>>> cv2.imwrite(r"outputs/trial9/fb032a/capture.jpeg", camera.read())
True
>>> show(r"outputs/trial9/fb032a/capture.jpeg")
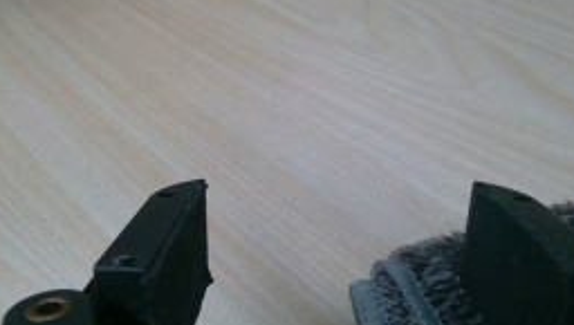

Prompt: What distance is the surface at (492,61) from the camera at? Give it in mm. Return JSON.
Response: {"answer_mm": 185}

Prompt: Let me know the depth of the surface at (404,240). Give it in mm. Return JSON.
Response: {"answer_mm": 148}

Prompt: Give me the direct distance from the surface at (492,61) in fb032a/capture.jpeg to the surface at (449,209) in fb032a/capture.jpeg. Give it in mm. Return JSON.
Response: {"answer_mm": 68}

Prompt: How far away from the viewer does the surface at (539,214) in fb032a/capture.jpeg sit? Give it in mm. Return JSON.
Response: {"answer_mm": 81}

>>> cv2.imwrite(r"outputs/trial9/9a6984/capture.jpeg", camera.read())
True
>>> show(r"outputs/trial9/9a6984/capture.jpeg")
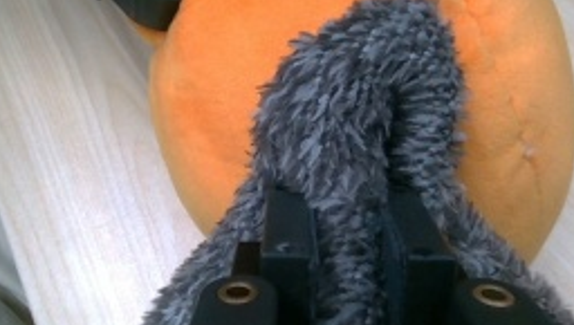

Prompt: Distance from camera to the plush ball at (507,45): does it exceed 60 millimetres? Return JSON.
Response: {"answer": true}

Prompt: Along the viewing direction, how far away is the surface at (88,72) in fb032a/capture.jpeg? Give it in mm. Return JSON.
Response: {"answer_mm": 219}

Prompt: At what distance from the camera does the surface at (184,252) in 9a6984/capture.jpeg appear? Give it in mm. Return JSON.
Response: {"answer_mm": 199}

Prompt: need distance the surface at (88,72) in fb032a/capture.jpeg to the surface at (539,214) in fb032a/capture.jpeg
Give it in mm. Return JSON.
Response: {"answer_mm": 196}

